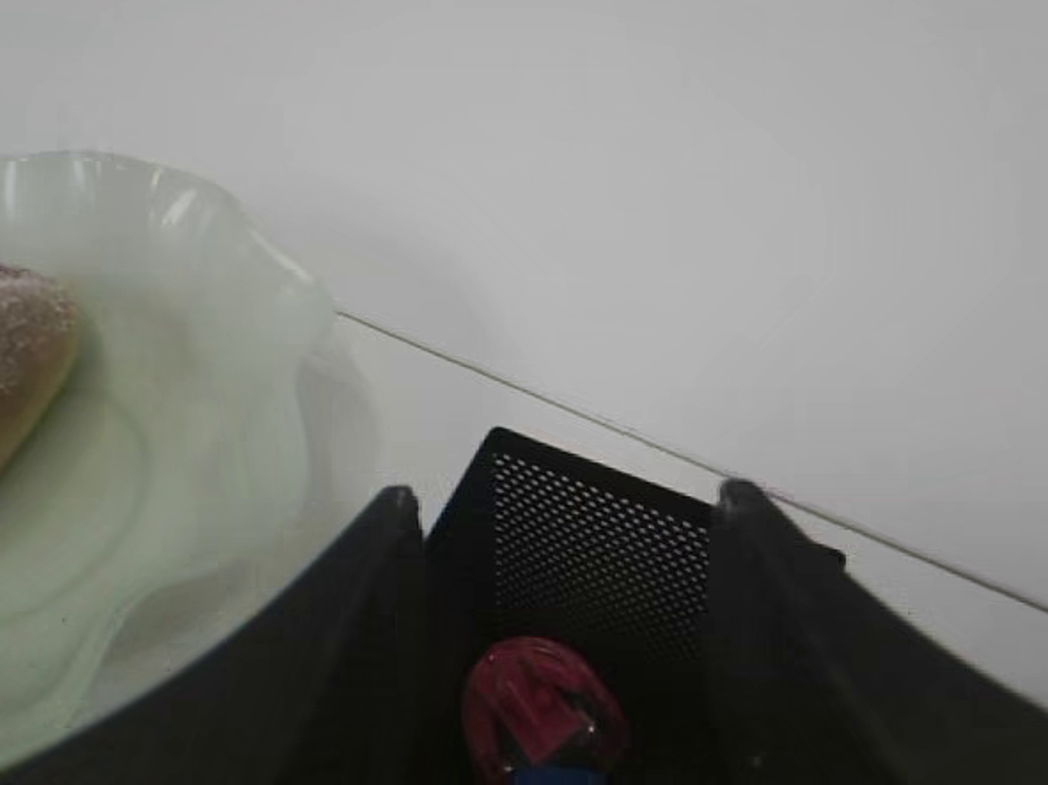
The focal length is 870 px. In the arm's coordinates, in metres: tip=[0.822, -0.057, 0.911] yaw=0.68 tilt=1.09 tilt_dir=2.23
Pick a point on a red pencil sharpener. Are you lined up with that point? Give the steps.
Red pencil sharpener: at (541, 711)
Going straight down, the gripper lands at: (533, 724)
Gap right in the picture ≈ 0.002 m
Gap up in the picture ≈ 0.002 m
Picture right, in the arm's axes = (cos(yaw), sin(yaw)) = (cos(0.68), sin(0.68)) = (0.778, 0.629)
Picture up, in the arm's axes = (-sin(yaw), cos(yaw)) = (-0.629, 0.778)
Move = gap right * picture right + gap up * picture up = 0.002 * (0.778, 0.629) + 0.002 * (-0.629, 0.778) = (0.000, 0.003) m
Target = tip + move = (0.822, -0.057) + (0.000, 0.003) = (0.822, -0.054) m
Distance to move = sqrt(0.000^2 + 0.003^2) = 0.003 m
Lined up (within 0.02 m)? 0.003 < 0.02, so yes
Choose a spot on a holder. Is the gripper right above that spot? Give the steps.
Holder: at (603, 539)
Going straight down, the gripper lands at: (533, 724)
Gap right in the picture ≈ 0.013 m
Gap up in the picture ≈ 0.022 m
Picture right, in the arm's axes = (cos(yaw), sin(yaw)) = (cos(0.68), sin(0.68)) = (0.778, 0.629)
Picture up, in the arm's axes = (-sin(yaw), cos(yaw)) = (-0.629, 0.778)
Move = gap right * picture right + gap up * picture up = 0.013 * (0.778, 0.629) + 0.022 * (-0.629, 0.778) = (-0.004, 0.025) m
Target = tip + move = (0.822, -0.057) + (-0.004, 0.025) = (0.818, -0.032) m
Distance to move = sqrt((-0.004)^2 + 0.025^2) = 0.025 m
Lined up (within 0.02 m)? 0.025 >= 0.02, so no
